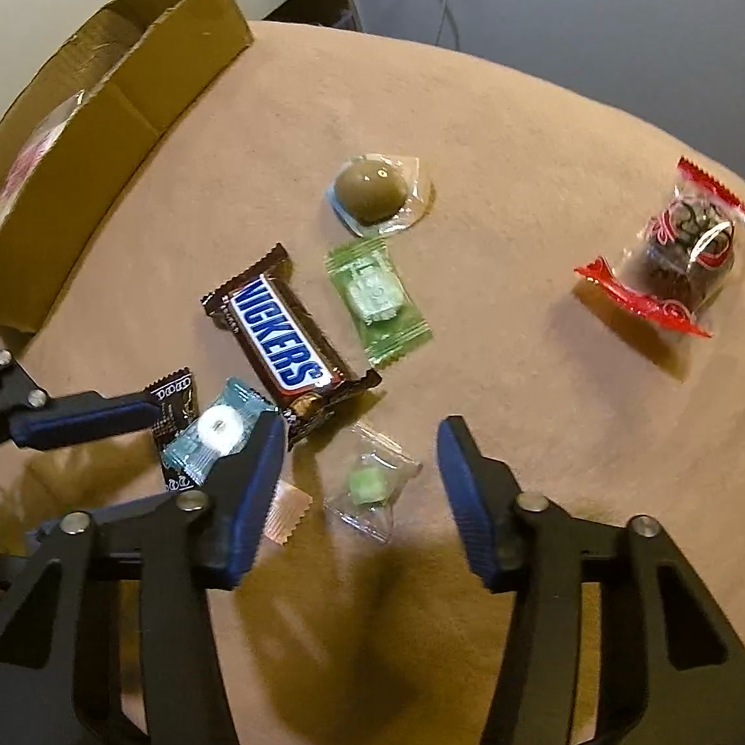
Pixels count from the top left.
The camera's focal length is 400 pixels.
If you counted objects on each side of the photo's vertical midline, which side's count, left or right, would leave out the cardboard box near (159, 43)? Right
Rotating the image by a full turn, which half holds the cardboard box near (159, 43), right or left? Left
